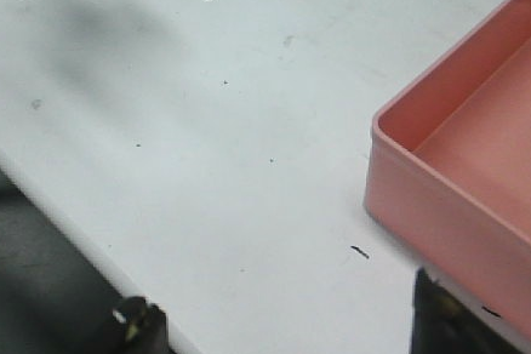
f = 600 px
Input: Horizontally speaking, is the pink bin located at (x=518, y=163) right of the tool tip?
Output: yes
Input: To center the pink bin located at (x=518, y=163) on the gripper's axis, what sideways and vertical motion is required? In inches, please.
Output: 7 inches to the right, 4 inches down
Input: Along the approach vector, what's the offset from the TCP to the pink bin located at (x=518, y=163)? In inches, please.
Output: 14 inches
